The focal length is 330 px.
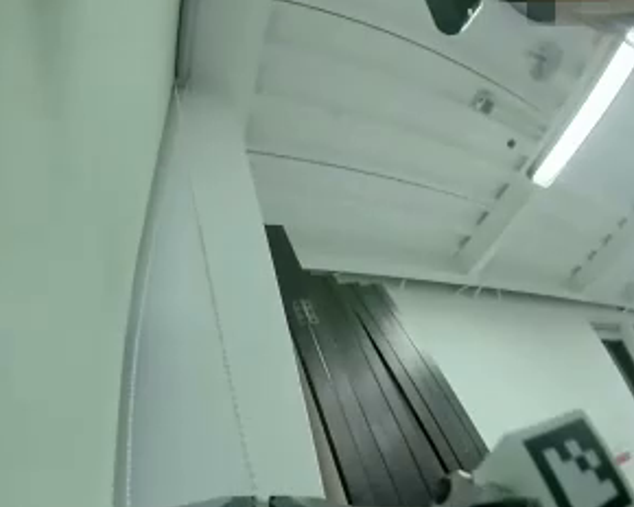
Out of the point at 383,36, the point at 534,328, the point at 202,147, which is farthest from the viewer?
the point at 534,328

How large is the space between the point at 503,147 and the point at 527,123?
0.220 metres

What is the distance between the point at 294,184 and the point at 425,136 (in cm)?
81.3

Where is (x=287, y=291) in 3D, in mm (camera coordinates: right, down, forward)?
(-50, 65, 569)

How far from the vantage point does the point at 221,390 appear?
0.330 meters

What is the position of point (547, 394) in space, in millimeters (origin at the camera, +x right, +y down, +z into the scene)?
(1873, 1004, 2249)

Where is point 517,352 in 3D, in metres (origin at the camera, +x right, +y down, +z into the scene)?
(1.662, 0.734, 2.477)

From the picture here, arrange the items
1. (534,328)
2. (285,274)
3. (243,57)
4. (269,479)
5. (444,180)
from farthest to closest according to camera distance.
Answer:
(534,328) → (444,180) → (243,57) → (285,274) → (269,479)

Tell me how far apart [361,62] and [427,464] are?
1.694 metres

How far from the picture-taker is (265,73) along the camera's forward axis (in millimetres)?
1522

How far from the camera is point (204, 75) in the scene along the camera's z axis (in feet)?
3.854

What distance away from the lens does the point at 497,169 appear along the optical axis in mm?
2215

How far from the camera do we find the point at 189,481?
0.792 ft

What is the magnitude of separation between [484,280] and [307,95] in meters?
2.116

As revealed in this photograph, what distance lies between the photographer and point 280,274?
0.599m

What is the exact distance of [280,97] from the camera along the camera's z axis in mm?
1618

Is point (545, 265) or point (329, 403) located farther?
point (545, 265)

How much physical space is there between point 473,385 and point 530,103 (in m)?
1.825

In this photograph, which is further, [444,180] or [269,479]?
[444,180]

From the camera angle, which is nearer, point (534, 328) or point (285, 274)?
point (285, 274)

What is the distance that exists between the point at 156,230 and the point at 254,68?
105.1 cm

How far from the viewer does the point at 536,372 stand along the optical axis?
7.848 feet

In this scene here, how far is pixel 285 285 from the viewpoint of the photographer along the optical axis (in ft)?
1.902
